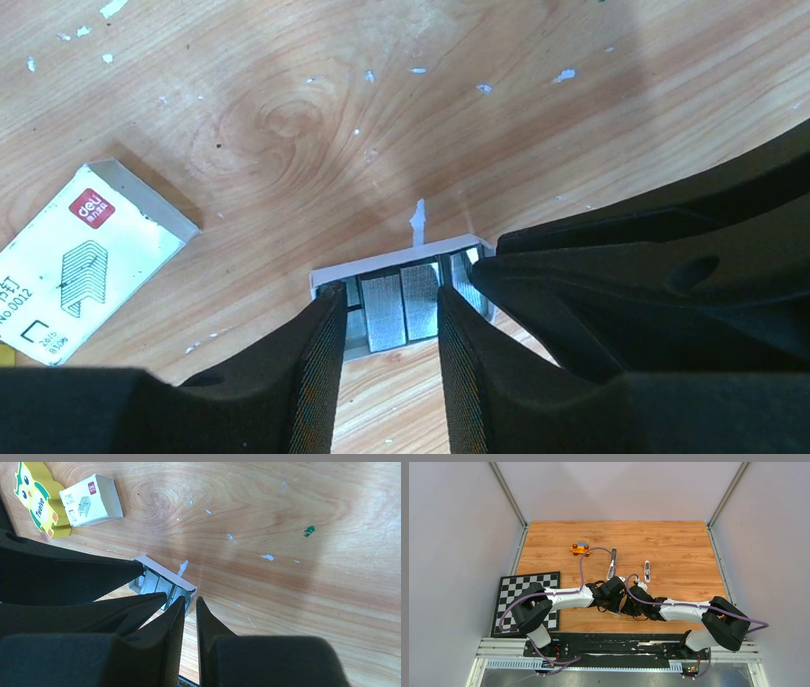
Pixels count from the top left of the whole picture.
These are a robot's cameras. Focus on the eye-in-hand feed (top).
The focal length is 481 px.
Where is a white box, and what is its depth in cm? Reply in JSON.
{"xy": [70, 261], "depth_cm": 12.4}
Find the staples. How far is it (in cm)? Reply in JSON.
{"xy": [402, 308], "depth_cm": 15.2}
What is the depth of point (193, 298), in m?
0.152
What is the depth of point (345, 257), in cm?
15.7
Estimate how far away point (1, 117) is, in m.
0.122
